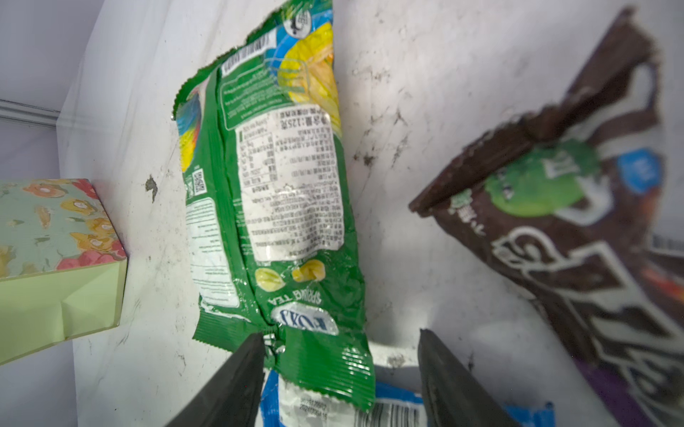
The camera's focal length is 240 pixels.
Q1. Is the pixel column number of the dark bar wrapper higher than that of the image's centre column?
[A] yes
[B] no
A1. [A] yes

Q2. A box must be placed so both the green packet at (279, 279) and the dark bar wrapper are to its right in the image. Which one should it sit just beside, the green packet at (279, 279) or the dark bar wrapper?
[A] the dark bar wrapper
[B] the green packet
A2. [B] the green packet

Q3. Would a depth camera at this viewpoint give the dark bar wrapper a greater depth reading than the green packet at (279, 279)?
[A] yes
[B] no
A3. [B] no

